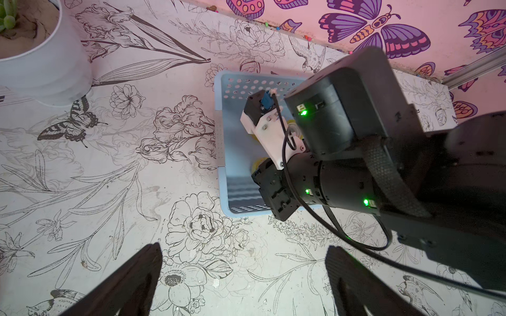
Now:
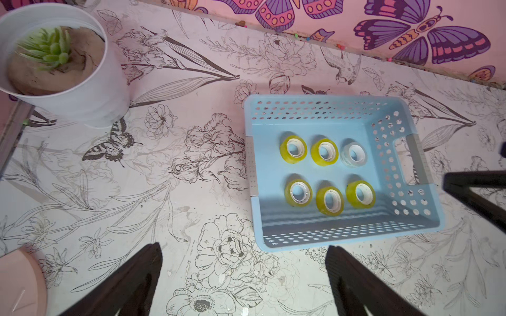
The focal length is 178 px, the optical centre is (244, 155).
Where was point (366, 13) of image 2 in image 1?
[329, 6]
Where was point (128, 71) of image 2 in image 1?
[89, 48]
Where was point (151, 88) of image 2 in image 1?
[116, 67]
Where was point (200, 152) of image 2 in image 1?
[170, 133]
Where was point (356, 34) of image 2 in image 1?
[321, 26]
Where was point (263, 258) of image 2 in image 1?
[233, 233]
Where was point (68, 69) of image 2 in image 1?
[15, 35]
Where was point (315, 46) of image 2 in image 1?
[283, 36]
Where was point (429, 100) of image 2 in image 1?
hidden
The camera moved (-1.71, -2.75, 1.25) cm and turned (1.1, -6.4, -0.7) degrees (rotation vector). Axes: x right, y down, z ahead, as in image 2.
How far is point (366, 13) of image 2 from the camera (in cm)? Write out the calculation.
Same point in image 1: (329, 6)
Lens distortion: small, but non-square pixels can throw off triangulation
Estimated depth ≈ 38.6 cm
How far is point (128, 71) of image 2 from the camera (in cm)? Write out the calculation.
Same point in image 1: (89, 48)
Lens distortion: small, but non-square pixels can throw off triangulation
Estimated depth ≈ 34.4 cm
